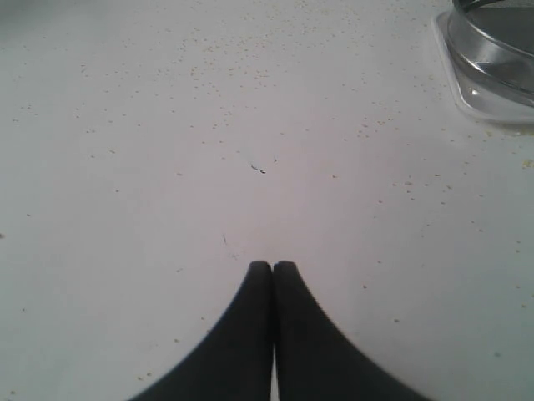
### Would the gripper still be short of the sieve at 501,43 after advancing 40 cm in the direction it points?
No.

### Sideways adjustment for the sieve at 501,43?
It's 7.3 in right.

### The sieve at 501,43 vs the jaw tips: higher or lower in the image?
In the image, the sieve at 501,43 appears higher than the jaw tips.

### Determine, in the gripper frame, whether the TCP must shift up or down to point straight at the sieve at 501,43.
Shift up.

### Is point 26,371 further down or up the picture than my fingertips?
Point 26,371 is further down in the picture.

